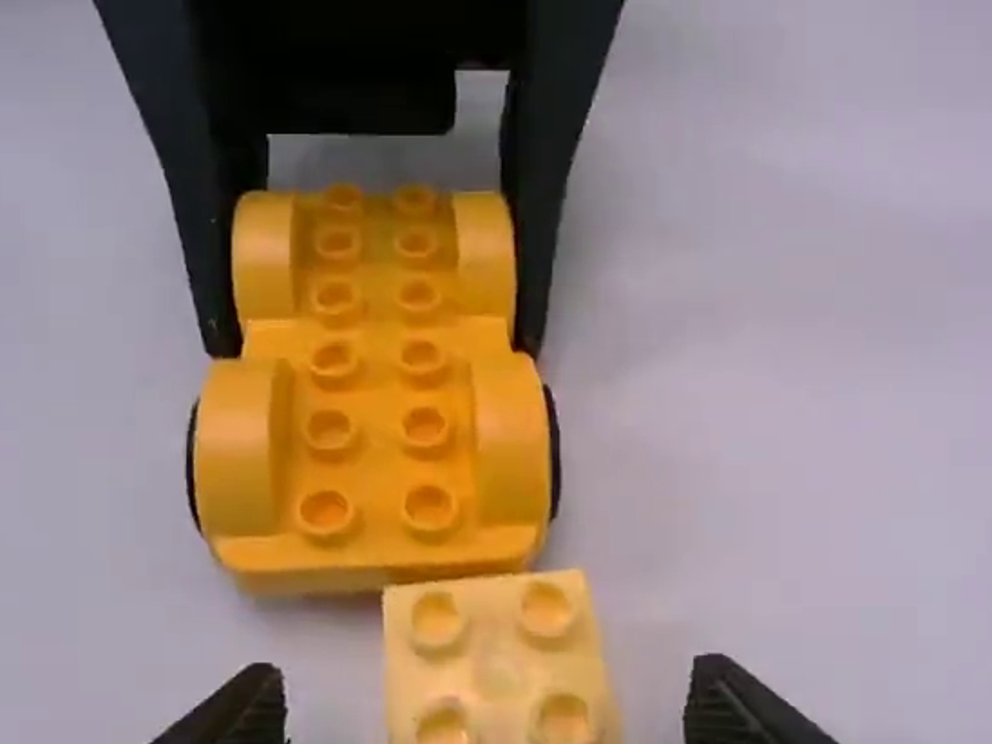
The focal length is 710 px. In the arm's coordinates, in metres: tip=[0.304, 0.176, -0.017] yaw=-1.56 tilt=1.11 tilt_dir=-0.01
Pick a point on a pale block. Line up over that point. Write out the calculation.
Pale block: pixel (504, 723)
Where the gripper would land: (490, 702)
Offset right in the image ~ 0.002 m
Offset up in the image ~ -0.002 m
Image right, in the arm's axes = (cos(yaw), sin(yaw)) = (cos(-1.56), sin(-1.56)) = (0.011, -1.000)
Image up, in the arm's axes = (-sin(yaw), cos(yaw)) = (1.000, 0.011)
Move = offset right * image right + offset up * image up = 0.002 * (0.011, -1.000) + (-0.002) * (1.000, 0.011) = (-0.002, -0.002) m
Target = tip + move = (0.304, 0.176) + (-0.002, -0.002) = (0.302, 0.174) m
Distance to move = sqrt((-0.002)**2 + (-0.002)**2) = 0.003 m
Lined up before the move (within 0.02 m)? 0.003 < 0.02, so yes
